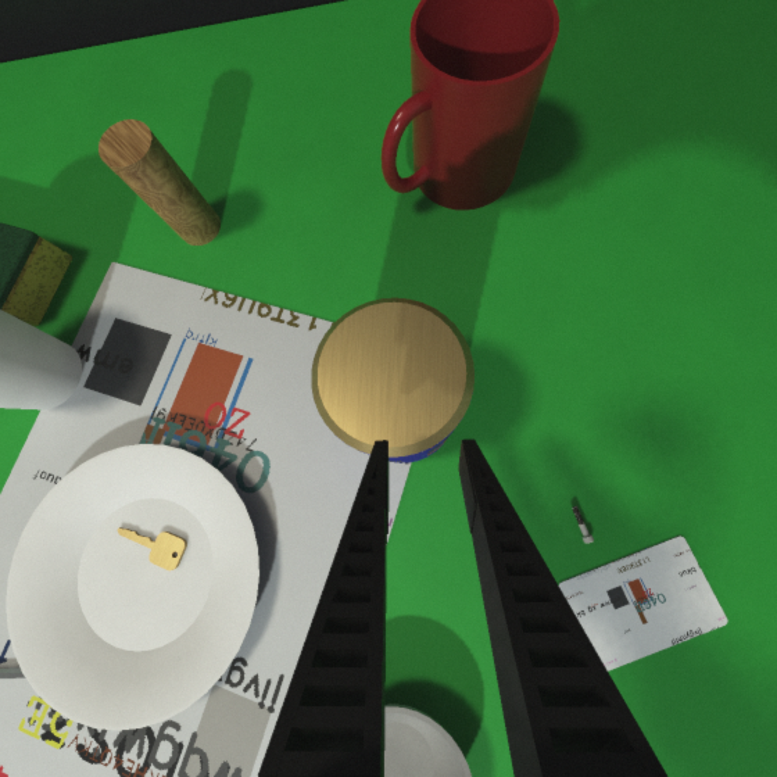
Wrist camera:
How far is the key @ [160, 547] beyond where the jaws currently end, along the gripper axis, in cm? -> ~5.4cm.
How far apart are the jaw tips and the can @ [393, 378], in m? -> ~0.044m.
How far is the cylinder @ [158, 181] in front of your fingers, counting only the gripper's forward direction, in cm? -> ~18.7cm.
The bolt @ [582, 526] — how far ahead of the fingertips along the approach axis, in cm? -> ~5.5cm.
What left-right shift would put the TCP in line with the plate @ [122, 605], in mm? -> Left: 191mm.
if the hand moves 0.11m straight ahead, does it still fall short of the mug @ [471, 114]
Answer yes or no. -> Yes.
